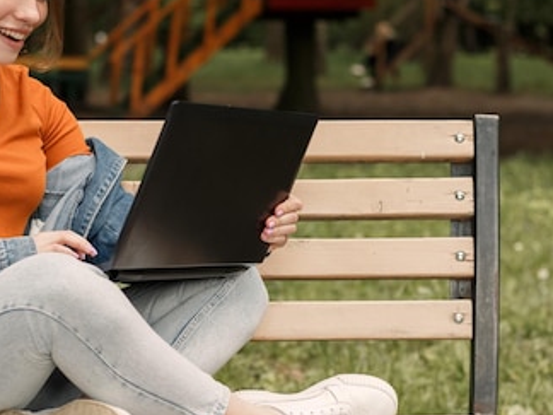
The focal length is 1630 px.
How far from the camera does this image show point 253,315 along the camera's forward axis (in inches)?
135

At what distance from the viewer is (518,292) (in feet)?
21.4

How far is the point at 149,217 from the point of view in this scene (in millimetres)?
3022

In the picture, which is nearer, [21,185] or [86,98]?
[21,185]

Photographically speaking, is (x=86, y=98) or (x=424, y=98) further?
(x=424, y=98)

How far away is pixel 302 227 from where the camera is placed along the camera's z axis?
319 inches

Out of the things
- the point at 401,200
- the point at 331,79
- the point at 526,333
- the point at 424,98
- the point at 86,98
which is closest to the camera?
the point at 401,200

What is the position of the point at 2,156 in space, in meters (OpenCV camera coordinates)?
(-0.56, -0.10, 3.30)

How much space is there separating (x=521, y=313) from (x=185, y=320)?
3.07 m

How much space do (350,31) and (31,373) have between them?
41862mm

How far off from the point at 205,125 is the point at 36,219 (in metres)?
0.59

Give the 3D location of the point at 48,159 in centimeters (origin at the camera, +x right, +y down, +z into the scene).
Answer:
(-49, -10, 350)

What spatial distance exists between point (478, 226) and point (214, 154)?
33.2 inches

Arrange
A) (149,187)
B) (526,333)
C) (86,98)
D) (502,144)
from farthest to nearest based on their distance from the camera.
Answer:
(86,98) → (502,144) → (526,333) → (149,187)

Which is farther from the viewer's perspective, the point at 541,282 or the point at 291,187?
the point at 541,282

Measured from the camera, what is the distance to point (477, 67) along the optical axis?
3496cm

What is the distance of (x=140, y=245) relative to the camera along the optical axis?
306 centimetres

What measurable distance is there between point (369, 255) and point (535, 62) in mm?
33719

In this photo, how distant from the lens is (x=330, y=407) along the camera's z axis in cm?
317

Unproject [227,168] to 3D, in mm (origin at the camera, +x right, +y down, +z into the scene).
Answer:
(-93, -75, 3125)

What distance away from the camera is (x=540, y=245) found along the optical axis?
7.53 m

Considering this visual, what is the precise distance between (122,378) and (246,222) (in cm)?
50

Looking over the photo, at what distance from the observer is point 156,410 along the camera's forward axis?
296 cm
